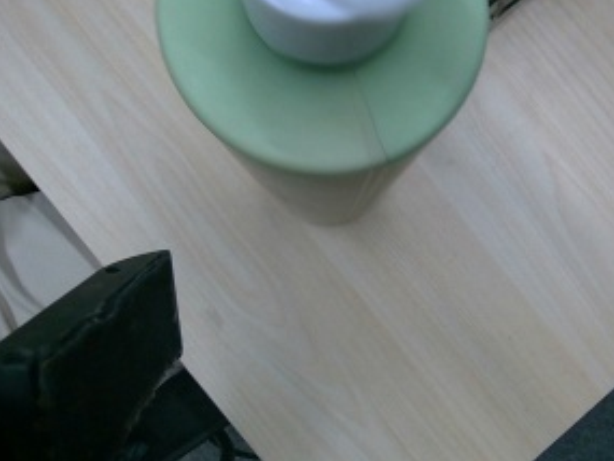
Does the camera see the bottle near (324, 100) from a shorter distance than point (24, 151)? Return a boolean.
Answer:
True
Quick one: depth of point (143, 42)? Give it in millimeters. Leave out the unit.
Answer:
301
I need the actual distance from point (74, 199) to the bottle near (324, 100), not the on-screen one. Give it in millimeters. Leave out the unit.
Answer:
237
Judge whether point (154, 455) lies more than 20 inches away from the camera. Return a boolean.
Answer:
False
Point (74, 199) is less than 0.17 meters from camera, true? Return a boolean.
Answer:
False
